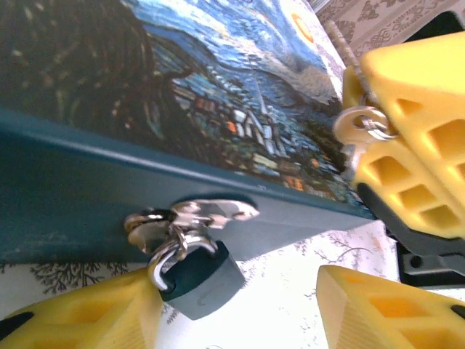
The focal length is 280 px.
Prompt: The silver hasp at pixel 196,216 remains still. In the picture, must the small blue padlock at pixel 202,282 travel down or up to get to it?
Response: up

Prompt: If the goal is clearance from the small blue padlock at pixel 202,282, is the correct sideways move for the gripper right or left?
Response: right

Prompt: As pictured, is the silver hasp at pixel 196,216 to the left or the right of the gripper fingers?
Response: left

